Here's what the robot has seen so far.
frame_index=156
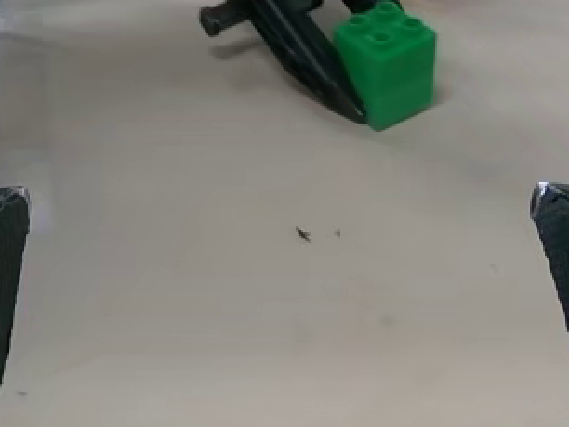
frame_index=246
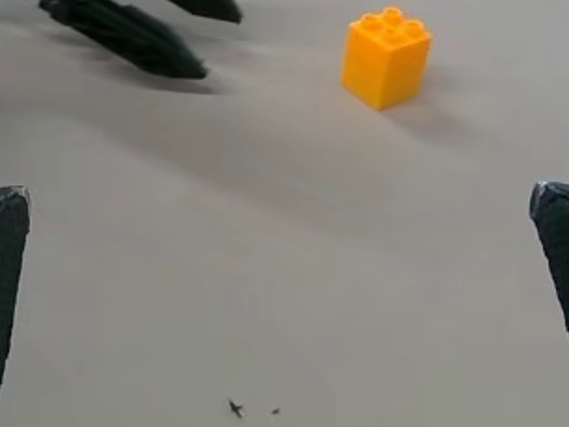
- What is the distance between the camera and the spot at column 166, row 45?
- Around 0.370 m.
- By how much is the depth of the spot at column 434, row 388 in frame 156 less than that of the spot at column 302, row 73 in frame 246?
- 0.172 m.
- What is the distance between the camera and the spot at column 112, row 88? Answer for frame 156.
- Around 0.333 m.
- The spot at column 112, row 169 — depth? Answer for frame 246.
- Around 0.321 m.
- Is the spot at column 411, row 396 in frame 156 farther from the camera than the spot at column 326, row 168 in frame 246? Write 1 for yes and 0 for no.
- 0
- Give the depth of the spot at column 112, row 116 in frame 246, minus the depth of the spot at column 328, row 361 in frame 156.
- 0.117 m.
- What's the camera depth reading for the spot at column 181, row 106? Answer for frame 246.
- Around 0.363 m.
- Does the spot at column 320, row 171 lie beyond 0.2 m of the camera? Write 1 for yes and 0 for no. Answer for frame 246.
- 1
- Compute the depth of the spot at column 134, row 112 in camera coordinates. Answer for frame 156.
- Around 0.320 m.
